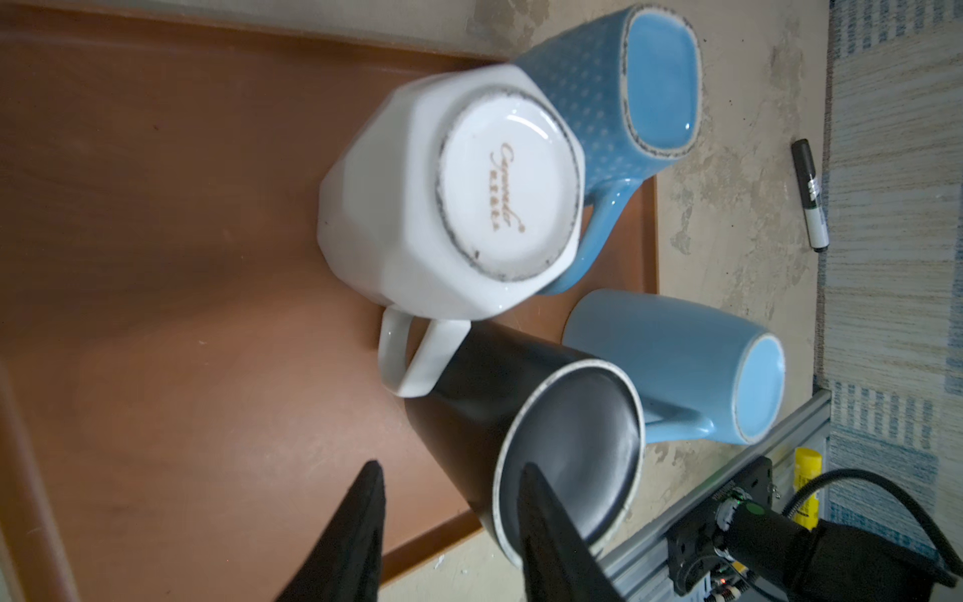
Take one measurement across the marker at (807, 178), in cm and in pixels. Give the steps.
Actual size ≈ 14.2 cm
Edge pixels: (800, 139), (822, 251)
Apparent size = √((822 − 800)² + (251 − 139)²) = 114 px
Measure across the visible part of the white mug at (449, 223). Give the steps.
Actual size ≈ 6.1 cm
Edge pixels: (363, 127), (520, 302)
Apparent size = √((520 − 363)² + (302 − 127)²) = 235 px
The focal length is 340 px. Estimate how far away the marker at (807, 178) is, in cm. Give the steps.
Distance = focal length × actual size ÷ apparent size = 340 × 14.2 ÷ 114 = 42.4 cm
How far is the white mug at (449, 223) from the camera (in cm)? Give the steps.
Distance = focal length × actual size ÷ apparent size = 340 × 6.1 ÷ 235 = 8.8 cm
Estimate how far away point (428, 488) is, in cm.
21.2
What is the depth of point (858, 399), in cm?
49.7
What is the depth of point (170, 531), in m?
0.153
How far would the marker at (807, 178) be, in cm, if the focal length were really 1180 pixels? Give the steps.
Distance = focal length × actual size ÷ apparent size = 1180 × 14.2 ÷ 114 = 147.0 cm
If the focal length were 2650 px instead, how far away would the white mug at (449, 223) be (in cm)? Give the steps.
Distance = focal length × actual size ÷ apparent size = 2650 × 6.1 ÷ 235 = 68.8 cm
